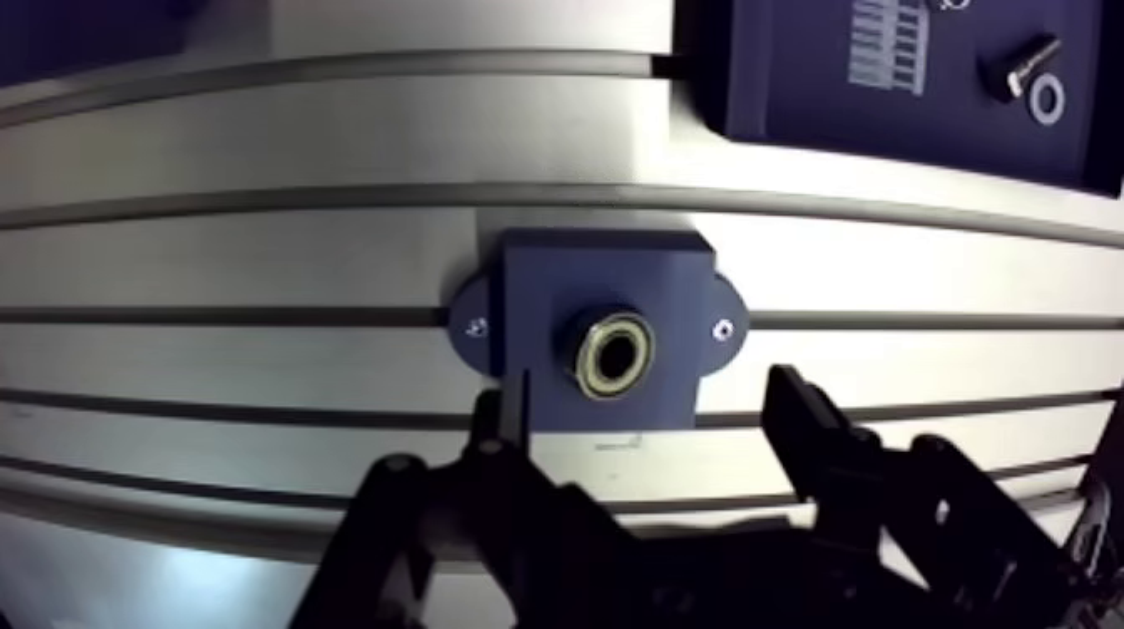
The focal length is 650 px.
In the real world, how wide is the housing, in centimeters? Just the number.
=> 7.8
What distance separates the bearing located at x=614, y=358 from the bolt located at x=1016, y=71, in centimeters? Just the number.
=> 20.5
